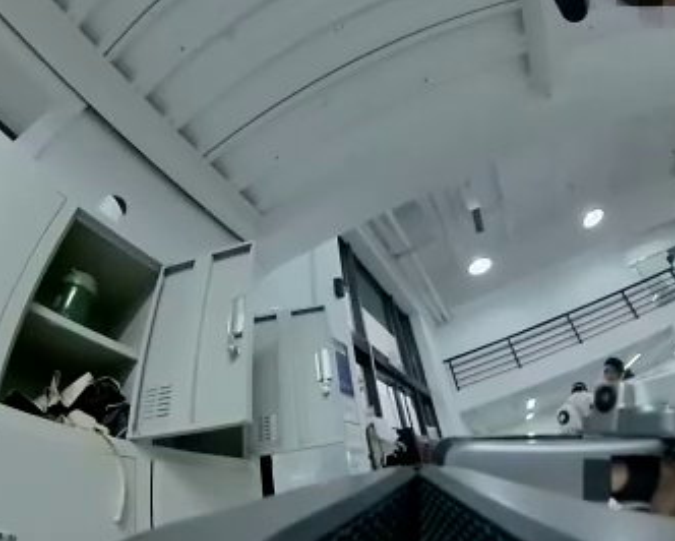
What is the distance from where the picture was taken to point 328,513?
64mm

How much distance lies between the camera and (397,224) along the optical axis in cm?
472.7

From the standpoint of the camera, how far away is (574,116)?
4.182ft

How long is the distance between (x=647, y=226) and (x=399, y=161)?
694.4 cm

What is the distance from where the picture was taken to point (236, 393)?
0.489 meters

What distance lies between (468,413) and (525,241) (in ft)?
11.959

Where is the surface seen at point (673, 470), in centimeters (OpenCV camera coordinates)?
(15.7, 9.2, 7.0)

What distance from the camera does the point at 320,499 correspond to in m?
0.073

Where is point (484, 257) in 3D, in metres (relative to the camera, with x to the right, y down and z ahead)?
(2.749, -0.314, 5.380)

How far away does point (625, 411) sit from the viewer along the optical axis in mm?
117

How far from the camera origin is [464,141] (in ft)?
4.968

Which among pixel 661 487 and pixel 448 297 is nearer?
pixel 661 487

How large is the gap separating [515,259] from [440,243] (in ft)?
5.859

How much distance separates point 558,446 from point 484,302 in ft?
22.540

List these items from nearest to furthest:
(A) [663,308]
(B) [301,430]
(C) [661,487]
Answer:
(C) [661,487] → (B) [301,430] → (A) [663,308]

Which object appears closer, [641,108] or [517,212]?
[641,108]

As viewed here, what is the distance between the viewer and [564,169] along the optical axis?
4.026 m

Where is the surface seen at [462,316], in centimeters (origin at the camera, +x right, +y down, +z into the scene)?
(272.3, 97.2, 628.9)

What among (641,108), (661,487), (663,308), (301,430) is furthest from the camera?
(663,308)

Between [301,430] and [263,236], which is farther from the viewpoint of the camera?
[263,236]

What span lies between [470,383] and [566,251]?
11.392 feet

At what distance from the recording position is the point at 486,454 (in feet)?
0.343

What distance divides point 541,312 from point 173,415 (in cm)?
660.3
